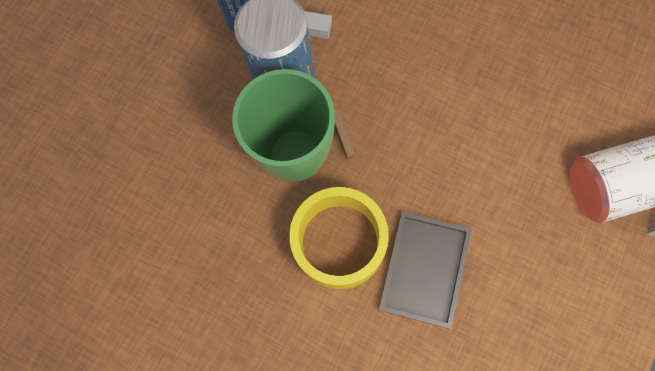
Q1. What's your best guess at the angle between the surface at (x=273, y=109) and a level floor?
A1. 82°

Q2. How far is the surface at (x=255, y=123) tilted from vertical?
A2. 7°

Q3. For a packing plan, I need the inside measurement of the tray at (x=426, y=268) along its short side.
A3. 0.06 meters

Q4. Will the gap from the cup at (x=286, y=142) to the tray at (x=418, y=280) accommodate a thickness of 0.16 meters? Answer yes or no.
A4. no

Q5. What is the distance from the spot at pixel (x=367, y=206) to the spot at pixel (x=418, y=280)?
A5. 0.09 meters

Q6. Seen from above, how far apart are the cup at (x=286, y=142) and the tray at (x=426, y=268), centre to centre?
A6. 0.18 meters

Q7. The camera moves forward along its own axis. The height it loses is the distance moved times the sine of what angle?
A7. 76°

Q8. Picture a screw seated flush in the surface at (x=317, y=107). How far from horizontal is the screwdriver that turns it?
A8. 6°

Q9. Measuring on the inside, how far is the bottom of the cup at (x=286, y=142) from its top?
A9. 0.11 meters

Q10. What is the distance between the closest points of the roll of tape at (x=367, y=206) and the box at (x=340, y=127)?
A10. 0.04 meters

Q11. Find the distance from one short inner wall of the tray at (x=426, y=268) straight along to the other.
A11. 0.09 meters

